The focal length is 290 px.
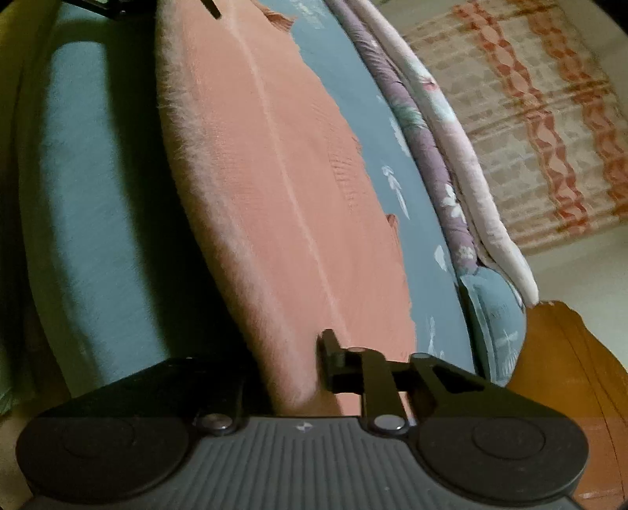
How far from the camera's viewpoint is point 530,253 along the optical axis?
198.1 cm

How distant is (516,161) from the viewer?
1.841m

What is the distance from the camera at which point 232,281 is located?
0.091 metres

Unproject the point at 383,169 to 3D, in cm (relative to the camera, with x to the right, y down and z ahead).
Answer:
(14.2, -18.3, 49.3)

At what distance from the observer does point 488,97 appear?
5.867ft

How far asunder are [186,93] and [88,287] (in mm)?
85

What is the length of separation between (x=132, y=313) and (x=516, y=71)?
2.945 meters

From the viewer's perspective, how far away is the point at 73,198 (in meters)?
0.092

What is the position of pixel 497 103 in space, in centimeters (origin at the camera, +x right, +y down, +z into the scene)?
(162.9, -141.3, 176.3)

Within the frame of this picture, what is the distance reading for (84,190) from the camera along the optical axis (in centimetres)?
9.7

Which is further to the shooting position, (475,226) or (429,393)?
(475,226)

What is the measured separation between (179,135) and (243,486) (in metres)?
0.104

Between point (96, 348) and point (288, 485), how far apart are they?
0.303ft

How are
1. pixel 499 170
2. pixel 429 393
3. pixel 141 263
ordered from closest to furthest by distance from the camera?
pixel 429 393, pixel 141 263, pixel 499 170

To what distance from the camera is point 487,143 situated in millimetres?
1937

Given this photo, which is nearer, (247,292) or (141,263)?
(247,292)

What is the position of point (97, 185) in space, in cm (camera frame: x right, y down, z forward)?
(-9.2, -3.8, 10.2)

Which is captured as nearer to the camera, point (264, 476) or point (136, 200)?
point (264, 476)

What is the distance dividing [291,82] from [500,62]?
108.42 inches

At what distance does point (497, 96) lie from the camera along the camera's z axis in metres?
1.739

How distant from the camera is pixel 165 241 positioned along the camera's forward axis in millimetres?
125

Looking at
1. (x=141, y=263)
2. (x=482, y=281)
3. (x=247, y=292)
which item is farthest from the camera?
(x=482, y=281)

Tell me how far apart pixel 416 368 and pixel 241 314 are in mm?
56
